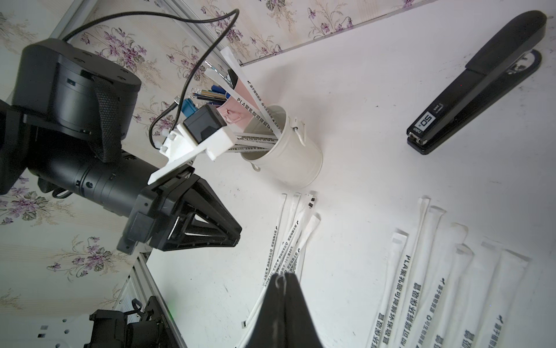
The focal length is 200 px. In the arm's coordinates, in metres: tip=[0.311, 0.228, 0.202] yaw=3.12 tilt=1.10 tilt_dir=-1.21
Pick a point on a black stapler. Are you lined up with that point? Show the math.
Black stapler: at (506, 59)
Going straight down, the gripper lands at: (378, 288)
Gap right in the picture: about 0.176 m
Gap up in the picture: about 0.187 m
Picture right, in the arm's axes = (cos(yaw), sin(yaw)) = (cos(3.12), sin(3.12)) = (-1.000, 0.022)
Picture up, in the arm's axes = (-sin(yaw), cos(yaw)) = (-0.022, -1.000)
Move = gap right * picture right + gap up * picture up = 0.176 * (-1.000, 0.022) + 0.187 * (-0.022, -1.000) = (-0.180, -0.183) m
New position = tip + move = (0.311, 0.228) + (-0.180, -0.183) = (0.131, 0.045) m
Distance to move = sqrt((-0.180)^2 + (-0.183)^2) = 0.257 m
Lined up (within 0.02 m)? 0.257 >= 0.02, so no
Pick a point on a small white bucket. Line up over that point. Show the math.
Small white bucket: at (292, 161)
Going straight down, the gripper lands at: (378, 288)
Gap right in the picture: about -0.070 m
Gap up in the picture: about 0.156 m
Picture right, in the arm's axes = (cos(yaw), sin(yaw)) = (cos(3.12), sin(3.12)) = (-1.000, 0.022)
Picture up, in the arm's axes = (-sin(yaw), cos(yaw)) = (-0.022, -1.000)
Move = gap right * picture right + gap up * picture up = -0.070 * (-1.000, 0.022) + 0.156 * (-0.022, -1.000) = (0.067, -0.158) m
New position = tip + move = (0.311, 0.228) + (0.067, -0.158) = (0.378, 0.070) m
Distance to move = sqrt(0.067^2 + (-0.158)^2) = 0.172 m
Lined up before the move (within 0.02 m)? 0.172 >= 0.02, so no
